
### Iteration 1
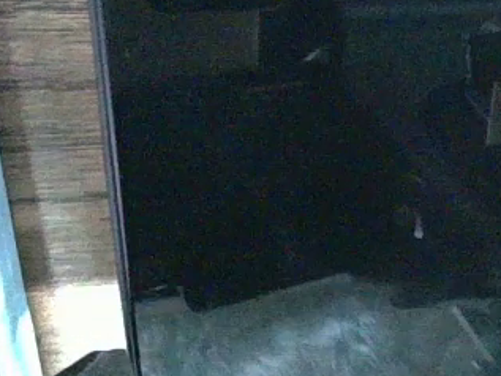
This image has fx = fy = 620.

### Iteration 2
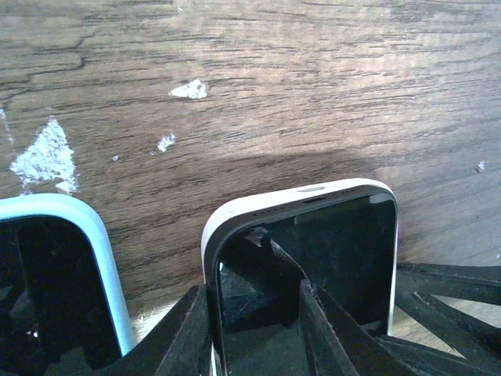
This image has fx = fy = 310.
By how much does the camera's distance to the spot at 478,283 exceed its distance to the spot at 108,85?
Roughly 0.029 metres.
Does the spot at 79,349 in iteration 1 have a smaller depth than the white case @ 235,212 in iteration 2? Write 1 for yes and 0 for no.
0
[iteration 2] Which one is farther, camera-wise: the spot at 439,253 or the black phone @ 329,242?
The spot at 439,253.
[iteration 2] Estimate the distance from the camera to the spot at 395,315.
Roughly 0.146 metres.
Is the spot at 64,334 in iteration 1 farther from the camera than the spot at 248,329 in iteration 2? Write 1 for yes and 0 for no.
1
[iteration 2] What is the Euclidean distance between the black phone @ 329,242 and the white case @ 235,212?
Roughly 0.032 metres.
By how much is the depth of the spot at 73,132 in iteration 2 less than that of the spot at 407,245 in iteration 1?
0.021 metres.
